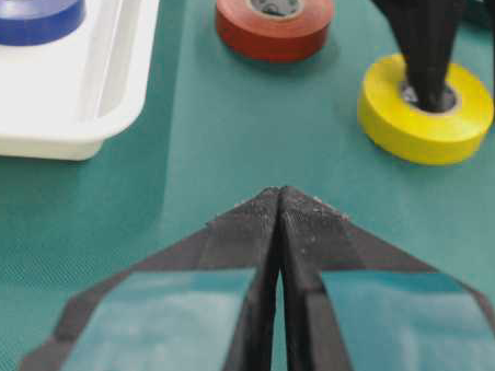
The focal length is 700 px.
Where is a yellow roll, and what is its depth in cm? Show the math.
Pixel: (401, 125)
Endpoints: (358, 100), (492, 123)
Apparent span = √((492 - 358)² + (123 - 100)²) = 136 px
Actual span ≈ 7.5 cm
Distance = focal length × actual span / apparent span = 700 × 7.5 / 136 = 38.6 cm
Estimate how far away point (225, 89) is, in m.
0.408
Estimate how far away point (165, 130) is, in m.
0.379
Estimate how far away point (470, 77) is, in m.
0.410
